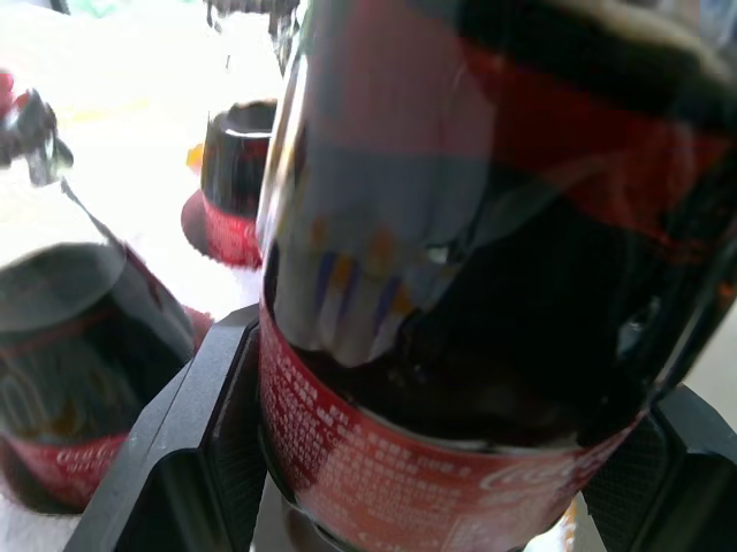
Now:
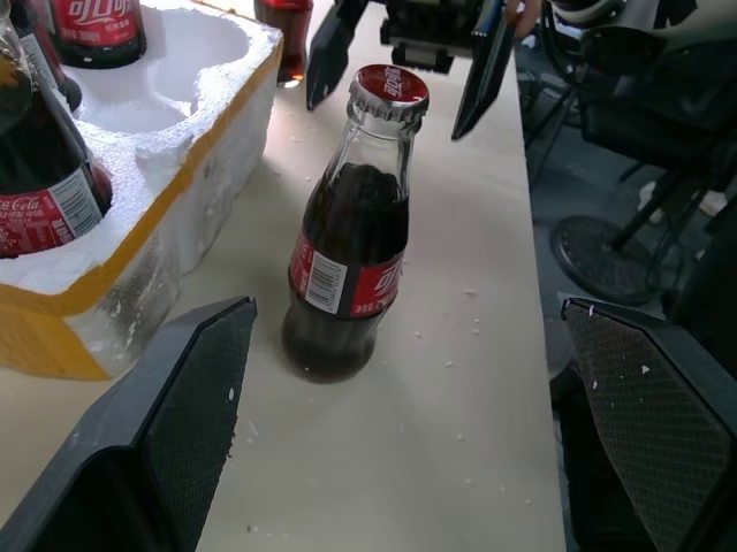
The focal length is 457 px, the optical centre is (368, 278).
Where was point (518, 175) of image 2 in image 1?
out of view
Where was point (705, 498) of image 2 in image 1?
on the gripper
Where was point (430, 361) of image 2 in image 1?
out of view
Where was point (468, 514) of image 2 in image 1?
out of view
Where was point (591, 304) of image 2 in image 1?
on the gripper
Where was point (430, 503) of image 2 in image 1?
out of view
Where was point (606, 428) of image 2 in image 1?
on the gripper
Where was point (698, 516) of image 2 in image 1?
on the gripper
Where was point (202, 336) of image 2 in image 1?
on the gripper
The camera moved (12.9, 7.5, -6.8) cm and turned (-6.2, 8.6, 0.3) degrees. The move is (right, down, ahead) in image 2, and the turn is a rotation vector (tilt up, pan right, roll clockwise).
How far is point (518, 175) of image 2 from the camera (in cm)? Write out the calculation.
Match in image 1: out of view, so can't triangulate
Depth by eye ≈ 44.2 cm
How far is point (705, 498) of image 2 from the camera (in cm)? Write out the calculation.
Match in image 1: it moves with the camera, so can't triangulate
Depth by eye ≈ 6.1 cm
